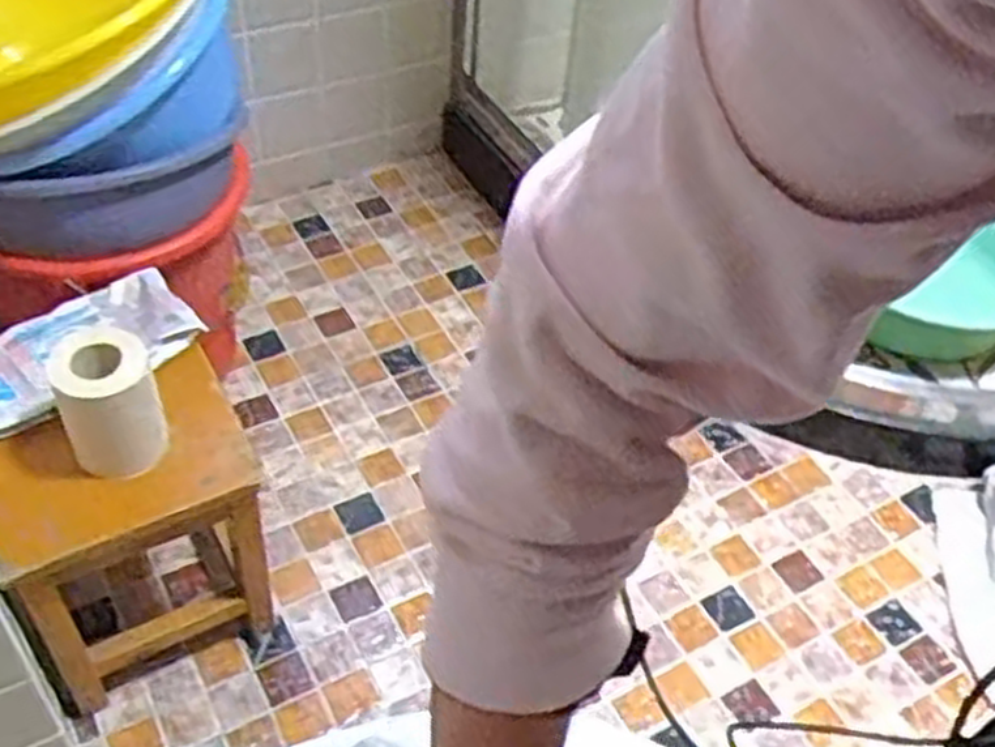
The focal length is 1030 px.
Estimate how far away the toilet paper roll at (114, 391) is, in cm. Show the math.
Edge pixels: (87, 327), (129, 477)
Physical size ≈ 13.0 cm
Apparent size = sqrt((129 - 87)^2 + (477 - 327)^2) = 156 px
Depth = focal length * physical size / apparent size = 1030 * 13.0 / 156 = 85.8 cm
